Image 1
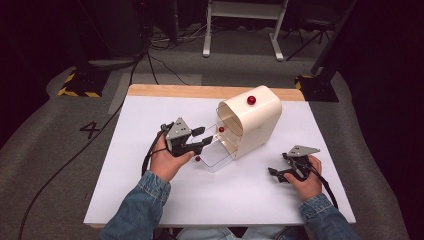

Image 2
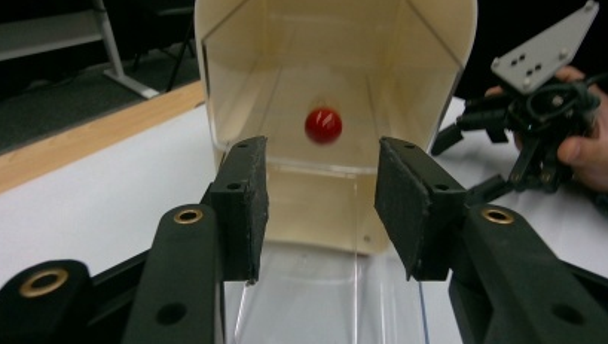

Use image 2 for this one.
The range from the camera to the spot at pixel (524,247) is 6 centimeters.
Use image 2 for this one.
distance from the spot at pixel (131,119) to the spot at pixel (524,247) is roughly 47 centimeters
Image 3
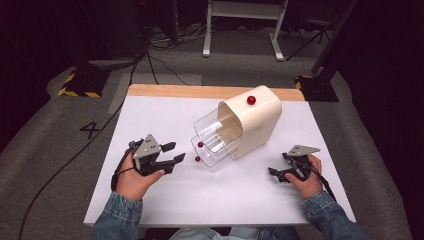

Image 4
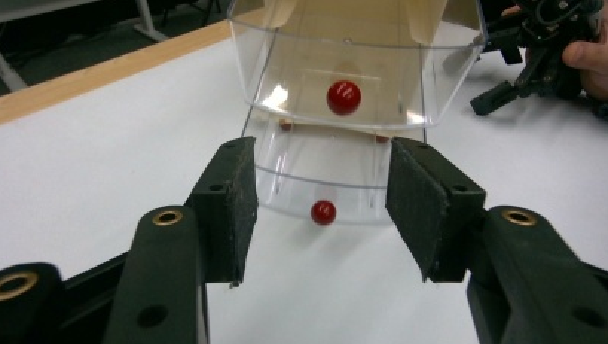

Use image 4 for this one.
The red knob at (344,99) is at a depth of 16 centimeters.
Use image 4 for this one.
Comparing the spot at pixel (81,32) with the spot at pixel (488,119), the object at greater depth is the spot at pixel (81,32).
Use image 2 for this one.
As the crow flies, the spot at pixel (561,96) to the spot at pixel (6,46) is 228 centimeters.
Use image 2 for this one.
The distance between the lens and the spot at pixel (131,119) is 43 centimeters.
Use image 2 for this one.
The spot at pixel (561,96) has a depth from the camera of 26 centimeters.
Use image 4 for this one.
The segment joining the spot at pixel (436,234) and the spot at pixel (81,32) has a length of 254 centimeters.
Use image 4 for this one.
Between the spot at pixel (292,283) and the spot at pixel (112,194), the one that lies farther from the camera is the spot at pixel (112,194).
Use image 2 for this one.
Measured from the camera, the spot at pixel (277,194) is 28 centimeters away.
